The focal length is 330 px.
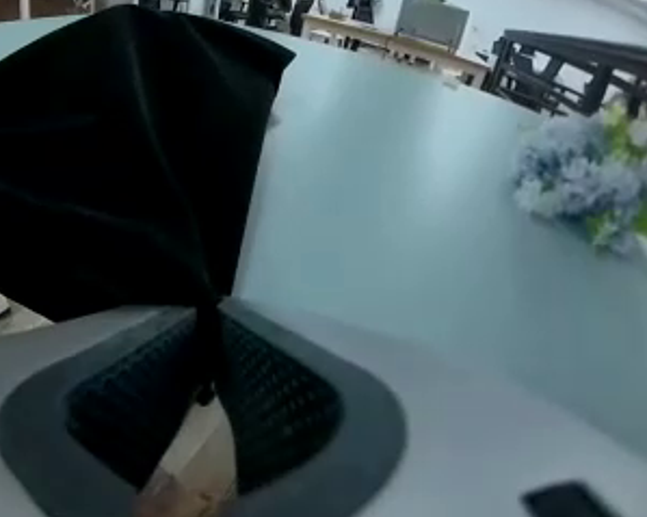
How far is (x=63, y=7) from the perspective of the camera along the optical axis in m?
1.789

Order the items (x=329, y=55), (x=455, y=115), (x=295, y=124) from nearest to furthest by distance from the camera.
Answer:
(x=295, y=124)
(x=455, y=115)
(x=329, y=55)

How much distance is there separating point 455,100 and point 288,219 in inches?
20.56

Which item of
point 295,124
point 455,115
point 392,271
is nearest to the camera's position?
point 392,271

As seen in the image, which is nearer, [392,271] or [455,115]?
[392,271]

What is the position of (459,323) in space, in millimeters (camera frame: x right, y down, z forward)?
(64, 32, 166)

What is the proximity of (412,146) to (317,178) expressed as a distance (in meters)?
0.145

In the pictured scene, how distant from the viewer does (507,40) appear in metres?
1.885

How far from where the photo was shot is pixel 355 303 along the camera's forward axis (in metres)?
0.155

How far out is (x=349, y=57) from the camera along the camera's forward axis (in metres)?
0.644

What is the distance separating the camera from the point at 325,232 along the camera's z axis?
18.4cm

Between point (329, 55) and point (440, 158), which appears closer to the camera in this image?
point (440, 158)

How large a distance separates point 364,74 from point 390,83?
49 millimetres

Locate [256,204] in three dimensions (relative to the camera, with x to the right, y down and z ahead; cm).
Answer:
(-3.7, -2.9, 18.2)

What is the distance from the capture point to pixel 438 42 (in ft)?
5.822

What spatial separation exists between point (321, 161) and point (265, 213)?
8.6 cm

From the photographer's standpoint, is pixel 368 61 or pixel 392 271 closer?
pixel 392 271

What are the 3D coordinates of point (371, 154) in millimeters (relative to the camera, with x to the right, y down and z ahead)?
(43, -85, 276)

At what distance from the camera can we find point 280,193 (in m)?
0.197

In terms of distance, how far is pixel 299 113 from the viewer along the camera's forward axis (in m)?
0.307

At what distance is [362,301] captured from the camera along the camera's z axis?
6.19 inches

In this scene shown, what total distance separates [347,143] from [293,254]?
0.513 feet
